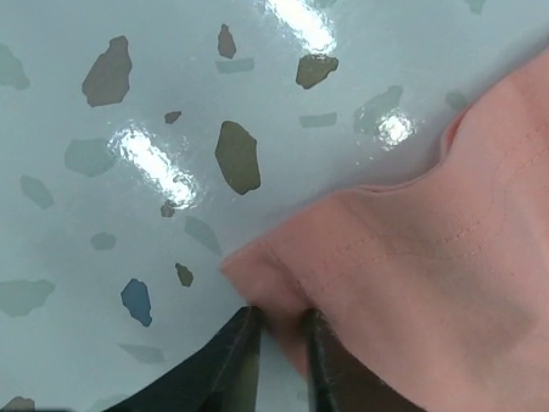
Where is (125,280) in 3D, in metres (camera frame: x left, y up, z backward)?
(0.046, -0.024, -0.151)

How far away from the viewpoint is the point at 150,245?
0.148 m

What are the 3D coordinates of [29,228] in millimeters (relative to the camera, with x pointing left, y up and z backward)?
(75, -7, -150)

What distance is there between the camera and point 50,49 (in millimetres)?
140

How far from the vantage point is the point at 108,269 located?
15.0cm

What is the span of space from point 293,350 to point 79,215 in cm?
7.9

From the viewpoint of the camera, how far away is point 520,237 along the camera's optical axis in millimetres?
142

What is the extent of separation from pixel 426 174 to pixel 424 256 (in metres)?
0.026

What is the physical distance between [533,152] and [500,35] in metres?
0.035

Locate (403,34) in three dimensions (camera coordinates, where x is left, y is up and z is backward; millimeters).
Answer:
(-36, 47, -133)

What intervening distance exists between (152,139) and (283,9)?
0.052 m

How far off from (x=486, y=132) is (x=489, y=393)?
87 millimetres

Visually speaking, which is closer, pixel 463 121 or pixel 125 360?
pixel 463 121

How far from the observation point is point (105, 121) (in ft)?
0.467

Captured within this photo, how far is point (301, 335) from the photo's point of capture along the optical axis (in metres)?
0.152

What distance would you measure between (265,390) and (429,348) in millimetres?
56

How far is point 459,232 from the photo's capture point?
0.142m

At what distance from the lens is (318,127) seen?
0.456ft

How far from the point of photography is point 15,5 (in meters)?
0.138

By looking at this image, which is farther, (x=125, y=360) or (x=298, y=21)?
(x=125, y=360)
